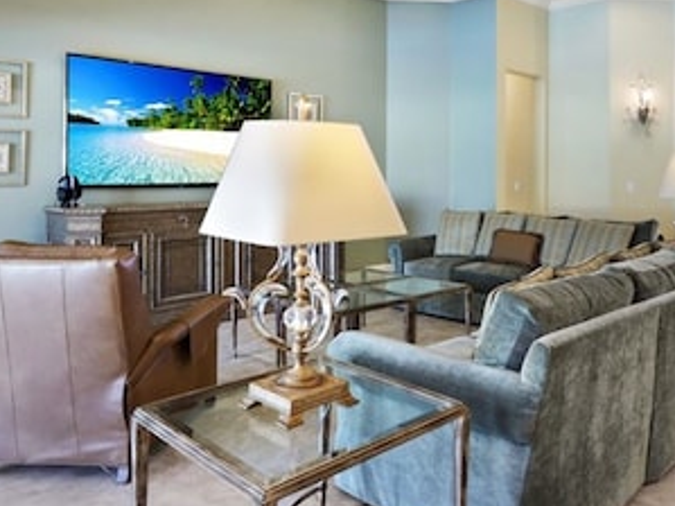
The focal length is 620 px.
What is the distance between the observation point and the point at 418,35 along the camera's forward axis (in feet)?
22.2

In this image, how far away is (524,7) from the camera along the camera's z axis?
656 centimetres

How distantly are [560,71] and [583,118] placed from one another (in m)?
0.66

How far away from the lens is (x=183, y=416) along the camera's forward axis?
194cm

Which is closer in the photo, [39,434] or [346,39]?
[39,434]

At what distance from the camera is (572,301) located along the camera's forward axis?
201cm

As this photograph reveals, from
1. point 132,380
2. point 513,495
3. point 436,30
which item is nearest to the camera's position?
point 513,495

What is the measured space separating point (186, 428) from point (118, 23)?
4.20 meters

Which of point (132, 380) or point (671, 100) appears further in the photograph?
point (671, 100)

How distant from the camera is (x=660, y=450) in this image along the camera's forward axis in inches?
94.3

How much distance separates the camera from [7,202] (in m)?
4.91

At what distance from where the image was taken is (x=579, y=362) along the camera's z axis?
1.86m

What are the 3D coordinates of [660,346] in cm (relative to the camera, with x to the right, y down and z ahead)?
(126, 37, 228)

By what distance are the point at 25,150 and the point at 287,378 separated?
380 cm

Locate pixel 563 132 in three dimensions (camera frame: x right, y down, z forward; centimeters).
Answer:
(267, -142, 685)

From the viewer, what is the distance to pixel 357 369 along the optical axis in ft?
7.17

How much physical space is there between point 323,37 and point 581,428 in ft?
17.1

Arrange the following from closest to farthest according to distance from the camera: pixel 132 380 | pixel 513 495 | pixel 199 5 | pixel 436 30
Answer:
pixel 513 495 < pixel 132 380 < pixel 199 5 < pixel 436 30

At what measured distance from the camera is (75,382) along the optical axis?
279cm

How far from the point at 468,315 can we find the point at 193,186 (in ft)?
8.66

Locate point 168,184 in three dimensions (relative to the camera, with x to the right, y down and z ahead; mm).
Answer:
(-1326, -599, 5465)

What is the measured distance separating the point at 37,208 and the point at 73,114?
732mm
